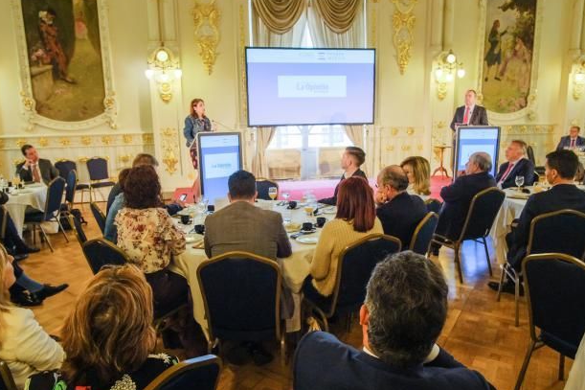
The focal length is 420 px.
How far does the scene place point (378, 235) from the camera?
8.22 ft

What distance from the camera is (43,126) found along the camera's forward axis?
7.73 meters

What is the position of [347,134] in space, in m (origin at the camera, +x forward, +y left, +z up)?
(9.06, -1.17, 1.29)

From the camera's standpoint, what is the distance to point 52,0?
7.43m

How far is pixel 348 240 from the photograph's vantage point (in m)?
2.55

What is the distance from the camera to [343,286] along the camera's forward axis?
8.48 feet

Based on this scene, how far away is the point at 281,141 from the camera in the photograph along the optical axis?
351 inches

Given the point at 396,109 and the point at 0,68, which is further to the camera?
the point at 396,109

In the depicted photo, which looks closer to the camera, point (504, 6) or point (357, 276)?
point (357, 276)

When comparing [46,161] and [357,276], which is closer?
[357,276]

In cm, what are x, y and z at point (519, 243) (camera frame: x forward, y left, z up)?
(337, -180, -39)

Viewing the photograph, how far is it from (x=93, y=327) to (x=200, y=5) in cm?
777

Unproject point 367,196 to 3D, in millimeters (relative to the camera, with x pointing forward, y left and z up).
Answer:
(2575, -454, -12)

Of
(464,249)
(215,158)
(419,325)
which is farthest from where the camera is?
(464,249)

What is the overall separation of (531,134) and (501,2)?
121 inches

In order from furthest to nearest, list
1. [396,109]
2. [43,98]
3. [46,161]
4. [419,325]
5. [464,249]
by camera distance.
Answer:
[396,109]
[43,98]
[46,161]
[464,249]
[419,325]

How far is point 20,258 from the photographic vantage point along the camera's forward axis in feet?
16.2

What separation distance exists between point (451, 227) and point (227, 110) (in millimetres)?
5415

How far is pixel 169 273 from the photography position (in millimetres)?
2862

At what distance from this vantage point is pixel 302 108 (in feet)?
26.6

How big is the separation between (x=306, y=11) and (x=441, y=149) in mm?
3970

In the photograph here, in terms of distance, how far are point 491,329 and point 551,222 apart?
941mm

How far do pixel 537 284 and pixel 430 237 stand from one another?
3.33ft
